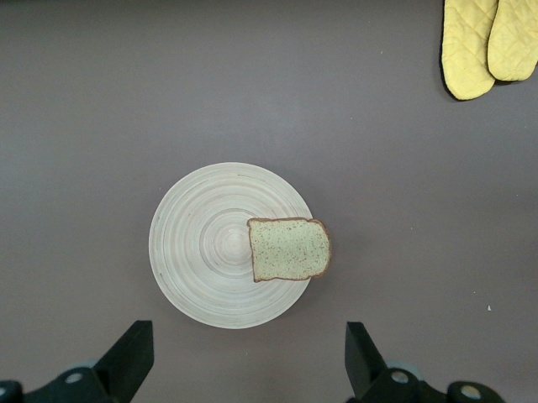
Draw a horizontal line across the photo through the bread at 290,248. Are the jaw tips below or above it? The jaw tips appear below the bread at 290,248 in the photo.
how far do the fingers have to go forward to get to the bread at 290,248 About 399 millimeters along the axis.
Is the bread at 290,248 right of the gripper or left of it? Should be right.
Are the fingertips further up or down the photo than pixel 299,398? The fingertips are further up in the photo.
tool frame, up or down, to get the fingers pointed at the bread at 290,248 Move down.
